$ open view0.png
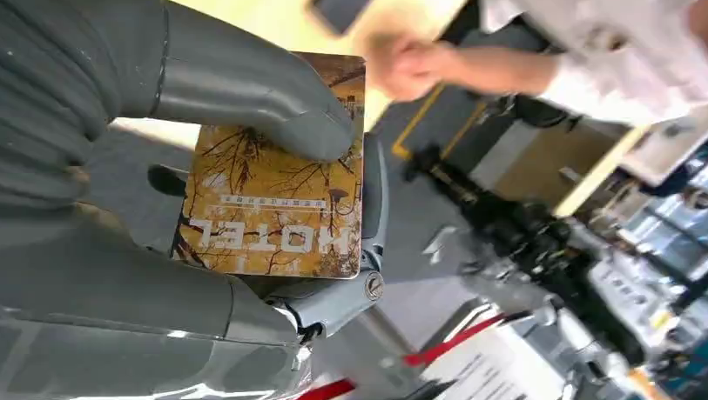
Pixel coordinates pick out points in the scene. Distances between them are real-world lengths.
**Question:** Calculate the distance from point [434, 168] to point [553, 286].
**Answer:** About 0.95 meters

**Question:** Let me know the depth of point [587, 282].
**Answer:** About 1.70 meters

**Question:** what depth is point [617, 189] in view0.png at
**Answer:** About 4.14 meters

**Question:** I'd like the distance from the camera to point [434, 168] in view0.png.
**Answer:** About 2.35 meters

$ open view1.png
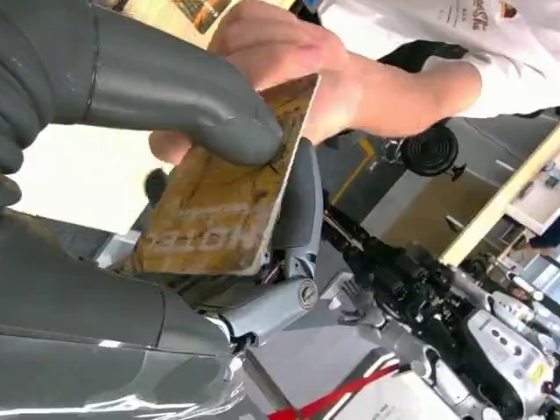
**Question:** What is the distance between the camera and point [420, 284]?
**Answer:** About 1.85 meters

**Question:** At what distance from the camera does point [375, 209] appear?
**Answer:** About 3.07 meters

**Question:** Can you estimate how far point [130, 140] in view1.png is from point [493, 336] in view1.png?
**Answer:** About 1.72 meters

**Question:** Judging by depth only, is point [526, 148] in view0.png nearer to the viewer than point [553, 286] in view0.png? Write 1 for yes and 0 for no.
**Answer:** 0

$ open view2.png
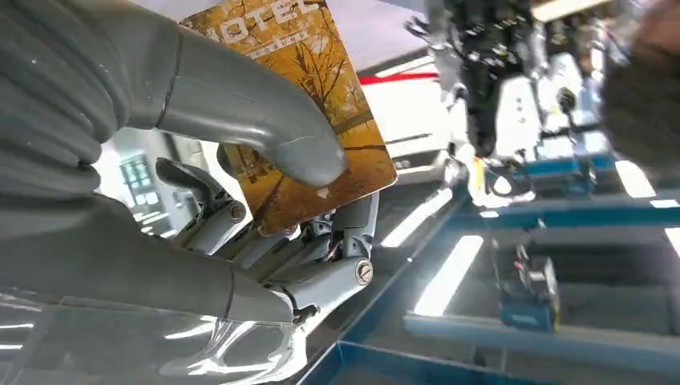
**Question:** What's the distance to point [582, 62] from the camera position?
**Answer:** About 3.77 meters

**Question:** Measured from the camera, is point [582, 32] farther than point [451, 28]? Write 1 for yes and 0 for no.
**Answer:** 1

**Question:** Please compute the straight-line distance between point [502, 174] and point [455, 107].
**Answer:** About 0.52 meters

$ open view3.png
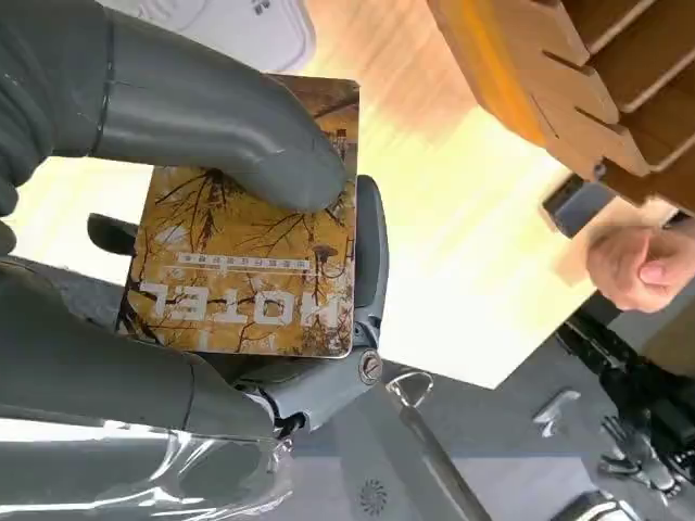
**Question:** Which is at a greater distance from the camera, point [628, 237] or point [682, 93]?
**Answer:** Point [628, 237]

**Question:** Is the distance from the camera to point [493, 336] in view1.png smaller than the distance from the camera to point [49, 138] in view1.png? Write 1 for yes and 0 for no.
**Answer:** 0

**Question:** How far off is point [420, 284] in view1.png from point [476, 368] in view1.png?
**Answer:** About 0.43 meters

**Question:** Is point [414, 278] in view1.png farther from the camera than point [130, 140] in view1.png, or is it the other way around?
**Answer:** Point [414, 278] in view1.png

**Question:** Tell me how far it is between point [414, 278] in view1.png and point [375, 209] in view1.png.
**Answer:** About 1.22 meters

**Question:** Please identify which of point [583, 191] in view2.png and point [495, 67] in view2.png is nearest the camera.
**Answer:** Point [495, 67] in view2.png

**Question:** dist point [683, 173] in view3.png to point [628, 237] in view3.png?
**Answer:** About 0.24 meters

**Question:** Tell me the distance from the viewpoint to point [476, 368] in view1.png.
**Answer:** About 1.58 meters

